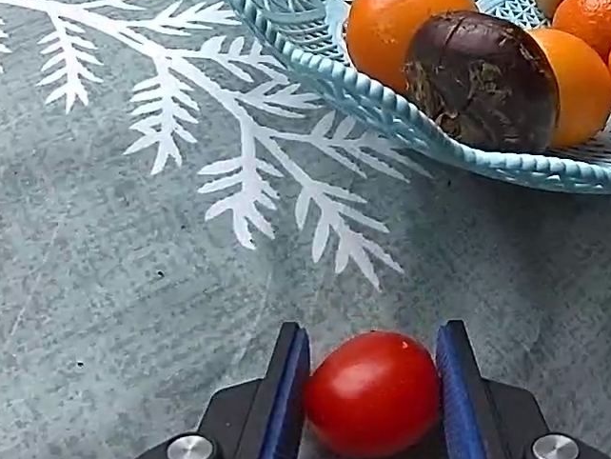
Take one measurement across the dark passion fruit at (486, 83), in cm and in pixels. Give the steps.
Actual size ≈ 3.8 cm
Edge pixels: (406, 58), (558, 106)
Apparent size = √((558 − 406)² + (106 − 58)²) = 159 px
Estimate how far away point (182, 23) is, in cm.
18.2
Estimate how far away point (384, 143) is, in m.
0.17
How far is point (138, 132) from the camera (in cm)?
15.2
